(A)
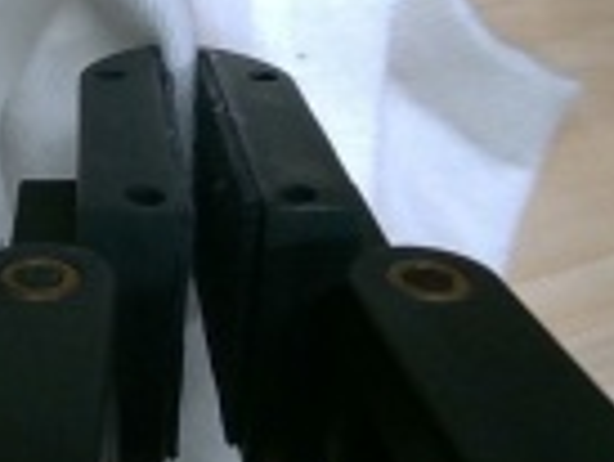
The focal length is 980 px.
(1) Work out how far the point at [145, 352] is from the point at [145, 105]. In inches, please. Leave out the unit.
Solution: 1.0
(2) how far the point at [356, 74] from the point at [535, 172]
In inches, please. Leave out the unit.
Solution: 1.7
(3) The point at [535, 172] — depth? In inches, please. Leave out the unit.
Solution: 6.7
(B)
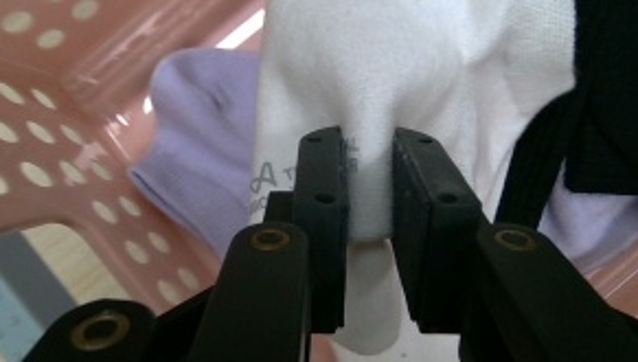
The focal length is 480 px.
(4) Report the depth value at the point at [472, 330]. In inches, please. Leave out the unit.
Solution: 3.1
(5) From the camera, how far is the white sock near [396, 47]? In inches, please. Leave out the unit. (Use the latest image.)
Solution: 4.5
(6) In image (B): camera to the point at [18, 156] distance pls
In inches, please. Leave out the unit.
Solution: 4.9
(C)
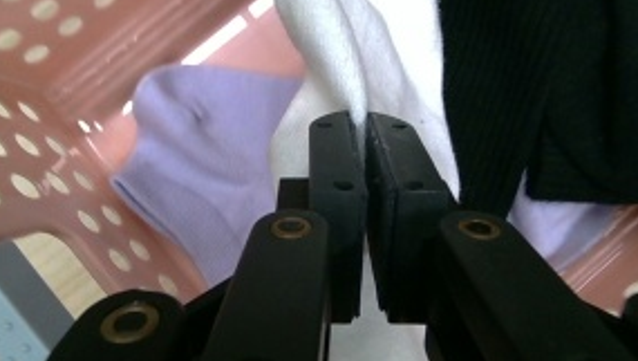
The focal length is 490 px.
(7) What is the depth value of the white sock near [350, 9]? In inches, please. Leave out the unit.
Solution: 4.8
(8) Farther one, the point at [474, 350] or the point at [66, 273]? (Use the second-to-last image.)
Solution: point at [66, 273]
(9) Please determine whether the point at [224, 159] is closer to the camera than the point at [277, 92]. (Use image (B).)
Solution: Nope.
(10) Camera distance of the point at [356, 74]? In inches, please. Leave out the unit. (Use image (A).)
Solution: 5.5
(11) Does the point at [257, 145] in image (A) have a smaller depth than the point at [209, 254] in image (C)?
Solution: Yep.
